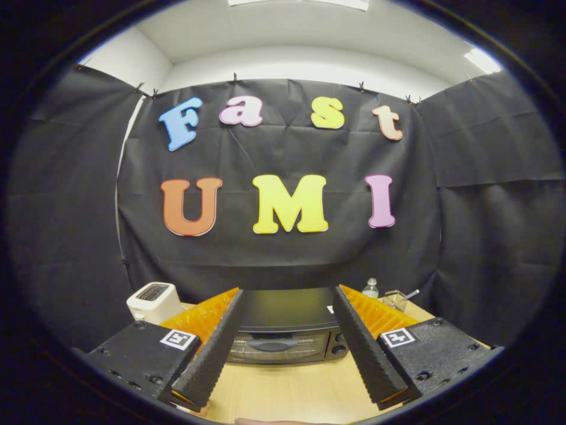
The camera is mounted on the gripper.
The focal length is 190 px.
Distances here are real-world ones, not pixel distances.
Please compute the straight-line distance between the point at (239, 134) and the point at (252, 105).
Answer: Around 218 mm.
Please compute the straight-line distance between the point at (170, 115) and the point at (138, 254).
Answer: Around 906 mm.
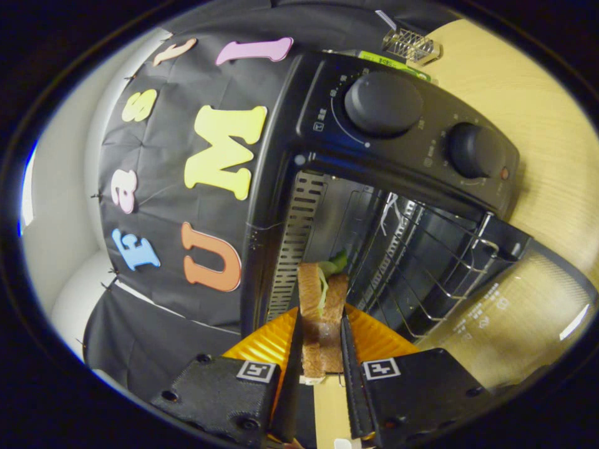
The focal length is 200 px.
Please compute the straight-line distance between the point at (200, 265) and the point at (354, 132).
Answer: Around 769 mm.
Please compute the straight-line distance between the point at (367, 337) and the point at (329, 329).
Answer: Around 31 mm.
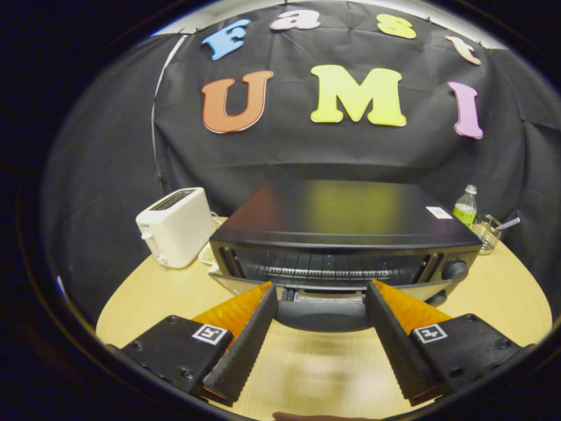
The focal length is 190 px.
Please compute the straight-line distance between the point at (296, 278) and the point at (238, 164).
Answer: Around 570 mm.
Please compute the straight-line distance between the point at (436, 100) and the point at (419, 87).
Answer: Around 87 mm.
